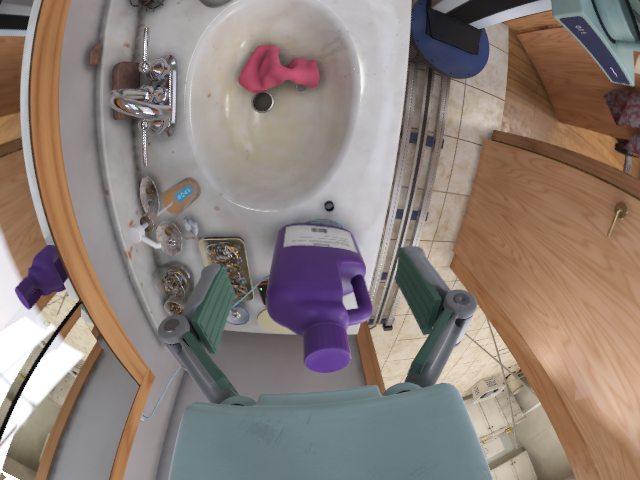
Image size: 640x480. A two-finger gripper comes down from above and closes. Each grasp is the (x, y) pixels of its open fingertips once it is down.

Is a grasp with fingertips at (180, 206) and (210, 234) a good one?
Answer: No

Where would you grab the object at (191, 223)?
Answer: [[185, 231], [201, 215]]

